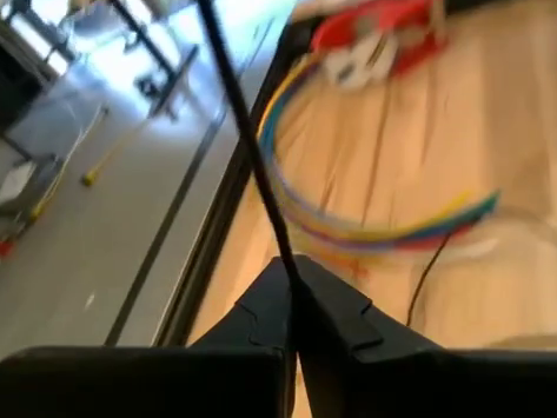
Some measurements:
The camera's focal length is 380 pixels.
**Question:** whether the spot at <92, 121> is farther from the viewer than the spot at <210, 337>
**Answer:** Yes

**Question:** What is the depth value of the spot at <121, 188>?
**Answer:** 2.24 metres

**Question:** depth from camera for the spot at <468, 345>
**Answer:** 0.25 metres

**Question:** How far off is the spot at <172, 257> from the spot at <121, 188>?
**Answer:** 0.81 metres

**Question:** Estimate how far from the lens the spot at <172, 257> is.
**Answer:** 1.68 metres

